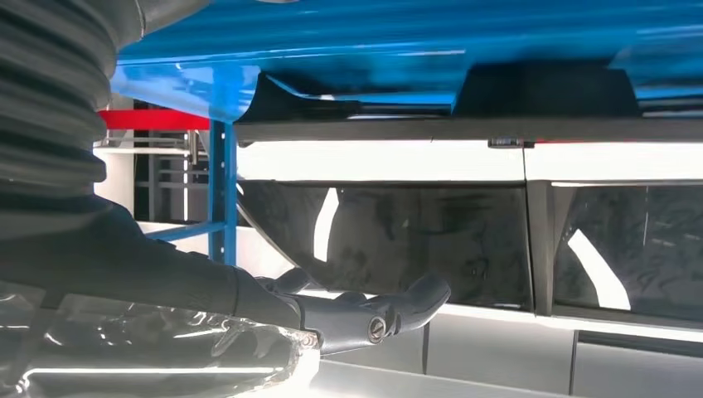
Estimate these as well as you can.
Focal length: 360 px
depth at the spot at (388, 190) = 58.8 cm.
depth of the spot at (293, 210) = 63.6 cm.
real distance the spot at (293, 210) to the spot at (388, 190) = 17.5 cm.
